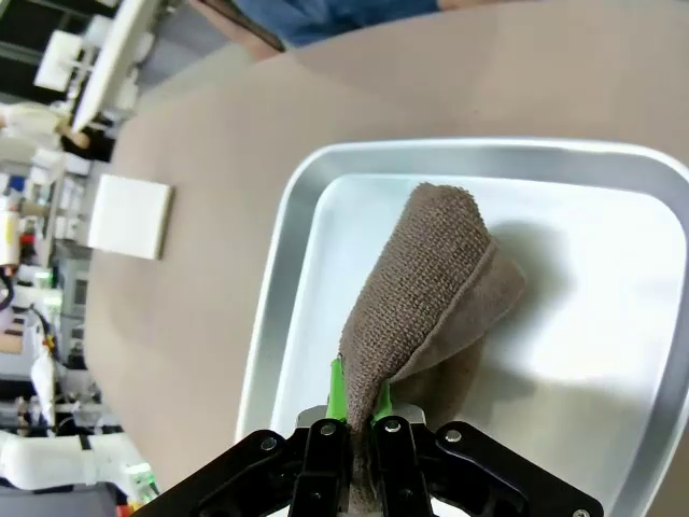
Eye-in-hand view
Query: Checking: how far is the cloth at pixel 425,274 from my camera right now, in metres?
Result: 0.11 metres
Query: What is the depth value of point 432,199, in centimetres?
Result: 12 centimetres
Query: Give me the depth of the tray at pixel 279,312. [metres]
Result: 0.31 metres
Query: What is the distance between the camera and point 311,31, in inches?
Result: 17 inches
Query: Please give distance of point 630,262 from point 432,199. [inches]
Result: 5 inches
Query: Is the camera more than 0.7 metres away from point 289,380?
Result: no
